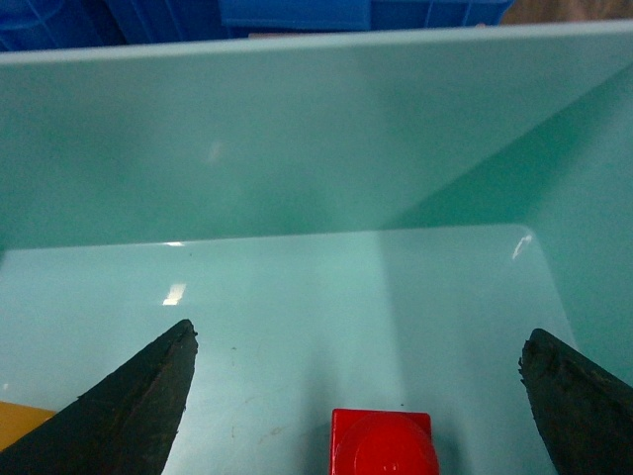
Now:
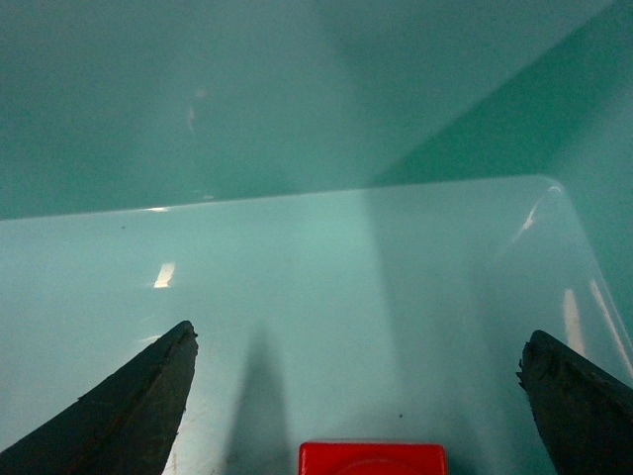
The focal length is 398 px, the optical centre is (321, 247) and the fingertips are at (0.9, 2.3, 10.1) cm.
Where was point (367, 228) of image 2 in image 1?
[379, 261]
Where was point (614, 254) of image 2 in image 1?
[571, 290]
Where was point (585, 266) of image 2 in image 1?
[550, 298]
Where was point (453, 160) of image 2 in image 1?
[452, 210]
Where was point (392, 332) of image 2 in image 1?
[396, 342]
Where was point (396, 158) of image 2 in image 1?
[408, 207]
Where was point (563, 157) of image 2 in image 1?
[536, 210]
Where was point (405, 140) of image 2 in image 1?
[416, 194]
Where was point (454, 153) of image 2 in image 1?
[453, 204]
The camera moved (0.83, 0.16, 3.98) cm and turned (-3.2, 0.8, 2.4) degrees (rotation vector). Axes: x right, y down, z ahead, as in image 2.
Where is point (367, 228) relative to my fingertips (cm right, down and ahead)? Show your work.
In image 1: (379, 261)
Lens distortion: small
Without the rotation = (379, 261) rotated by (3.2, -0.8, -2.4) degrees = (373, 236)
Disparity in y = 236 - 228 = 8 px, too small to triangulate
Estimated depth ≈ 14.1 cm
Right of the camera = (x - centre x) · depth / focal length = (367 - 321) · 14.1 / 398 = 1.6 cm
Down from the camera = (y - centre y) · depth / focal length = (228 - 247) · 14.1 / 398 = -0.7 cm
Offset = (right, down, depth) - fingertips = (1.6, -0.7, 14.1) - (0.9, 2.3, 10.1) = (0.7, -3.0, 4.0) cm
Between the fingers? no
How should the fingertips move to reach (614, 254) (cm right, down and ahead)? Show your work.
In image 1: (571, 290)
Lens distortion: small
Without the rotation = (571, 290) rotated by (3.2, -0.8, -2.4) degrees = (564, 257)
Disparity in x = 564 - 614 = -50 px
Pixels from centre = 564 - 321 = 243 px
Depth = (focal length · move right - pixels from centre · move ahead) / disparity = (398 · 0.83 - 243 · 3.98) / (-50) = (330.34 - 967.14) / (-50) = -636.8 / (-50) = 12.7 cm
Right of the camera = (x - centre x) · depth / focal length = (614 - 321) · 12.7 / 398 = 9.3 cm
Down from the camera = (y - centre y) · depth / focal length = (254 - 247) · 12.7 / 398 = 0.2 cm
Offset = (right, down, depth) - fingertips = (9.3, 0.2, 12.7) - (0.9, 2.3, 10.1) = (8.4, -2.1, 2.6) cm
Between the fingers? no
